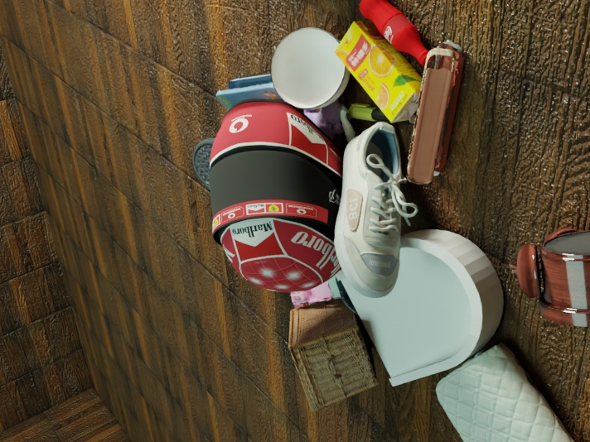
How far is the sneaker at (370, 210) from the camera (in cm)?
100.8
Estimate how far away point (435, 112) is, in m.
0.92
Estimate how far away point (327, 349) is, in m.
1.18
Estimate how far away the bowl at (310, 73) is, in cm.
108.4
